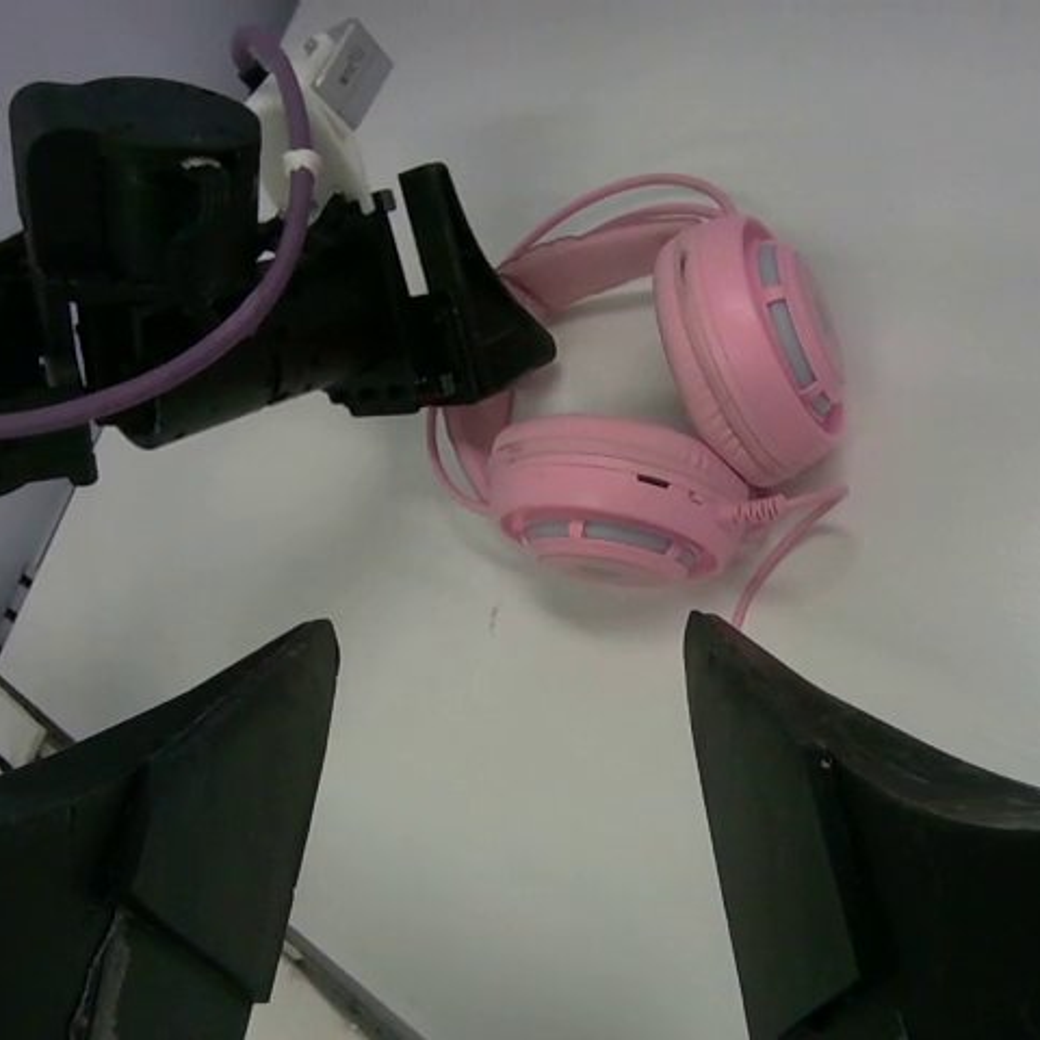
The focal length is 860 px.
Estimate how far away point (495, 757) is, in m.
0.402
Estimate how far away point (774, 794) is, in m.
0.095
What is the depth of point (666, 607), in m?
0.379
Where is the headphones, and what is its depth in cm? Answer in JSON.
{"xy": [614, 499], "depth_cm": 29.6}
